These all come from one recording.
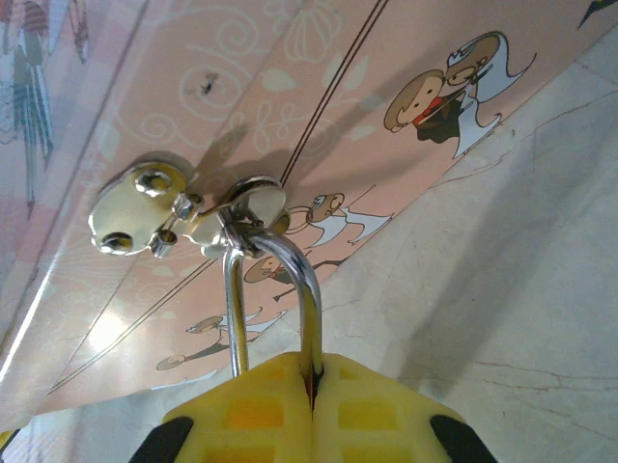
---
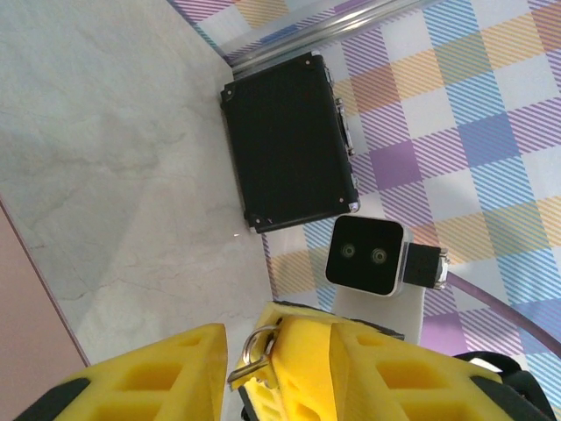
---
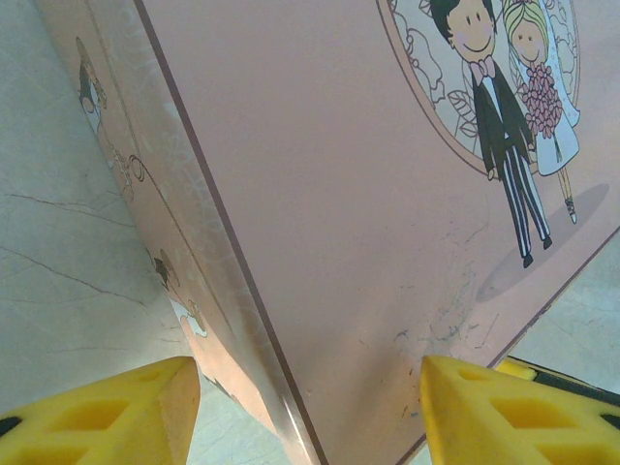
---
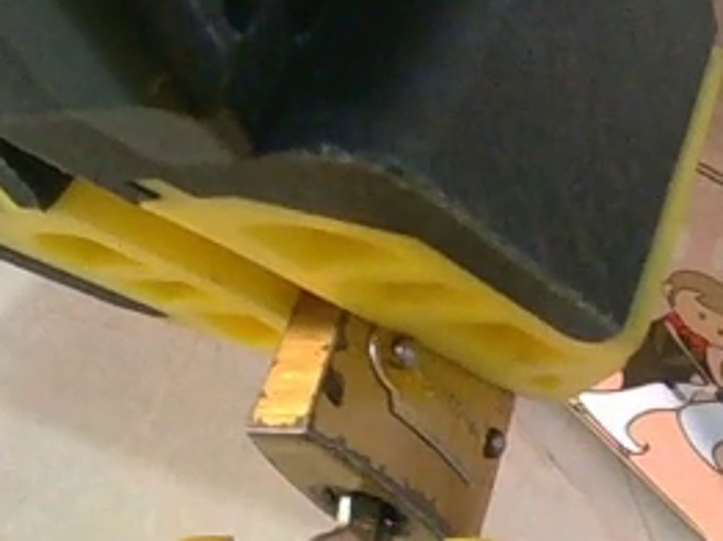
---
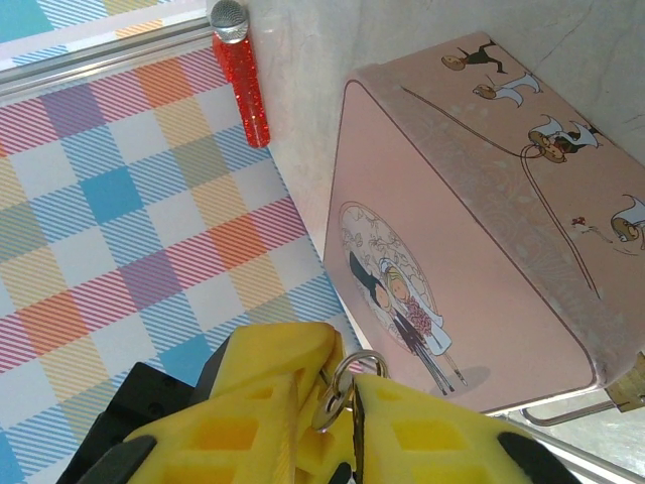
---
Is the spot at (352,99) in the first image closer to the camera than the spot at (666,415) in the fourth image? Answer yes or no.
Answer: yes
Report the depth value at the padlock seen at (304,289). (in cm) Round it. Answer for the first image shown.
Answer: 8
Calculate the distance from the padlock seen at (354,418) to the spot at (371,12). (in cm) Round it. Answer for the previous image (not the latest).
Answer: 4
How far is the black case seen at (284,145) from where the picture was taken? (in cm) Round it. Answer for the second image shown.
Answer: 63
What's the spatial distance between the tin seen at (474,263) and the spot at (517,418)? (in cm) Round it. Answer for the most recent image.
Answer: 26
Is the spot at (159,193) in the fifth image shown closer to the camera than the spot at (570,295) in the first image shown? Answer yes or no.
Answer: no
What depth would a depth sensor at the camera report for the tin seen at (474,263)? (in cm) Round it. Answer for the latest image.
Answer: 17
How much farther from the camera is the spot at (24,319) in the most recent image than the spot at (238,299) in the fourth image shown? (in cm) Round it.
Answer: 58
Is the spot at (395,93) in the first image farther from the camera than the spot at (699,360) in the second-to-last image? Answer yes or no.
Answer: no
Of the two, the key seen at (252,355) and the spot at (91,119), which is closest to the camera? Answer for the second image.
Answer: key seen at (252,355)
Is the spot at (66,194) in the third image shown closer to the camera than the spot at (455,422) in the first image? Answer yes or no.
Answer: no
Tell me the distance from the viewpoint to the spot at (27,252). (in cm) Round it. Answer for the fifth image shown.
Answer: 69
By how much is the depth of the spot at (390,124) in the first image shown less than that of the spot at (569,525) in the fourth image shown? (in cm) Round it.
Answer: 10
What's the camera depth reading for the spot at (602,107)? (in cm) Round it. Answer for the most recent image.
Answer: 18
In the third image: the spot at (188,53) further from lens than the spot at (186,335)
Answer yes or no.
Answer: no
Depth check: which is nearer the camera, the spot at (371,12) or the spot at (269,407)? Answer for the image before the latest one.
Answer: spot at (371,12)
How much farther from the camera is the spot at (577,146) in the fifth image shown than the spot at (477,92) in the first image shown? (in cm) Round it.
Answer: 10
